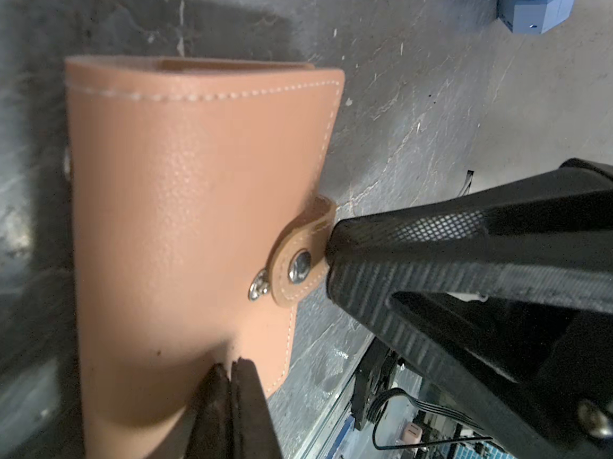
Is the gap between the camera and pixel (438, 86) smaller than 60 centimeters? Write 1 for yes and 0 for no. Answer: 1
Is the gap between the camera and pixel (523, 77) smaller than 100 centimeters? Write 1 for yes and 0 for no. Answer: 1
Is the gap between the camera and pixel (373, 225) smaller than 5 centimeters? Write 1 for yes and 0 for no. Answer: 0
Is the gap between the camera and pixel (127, 300) smaller than 8 centimeters? Write 1 for yes and 0 for no. Answer: 1
Is the gap between the camera and pixel (325, 314) smaller than 40 centimeters? Write 1 for yes and 0 for no. Answer: 1
Is the gap between the camera and pixel (34, 213) smaller than 10 centimeters? Write 1 for yes and 0 for no. Answer: 1
Give me the range from the camera to pixel (580, 3). Give it in centimeters. A rough figure will do. Answer: 47
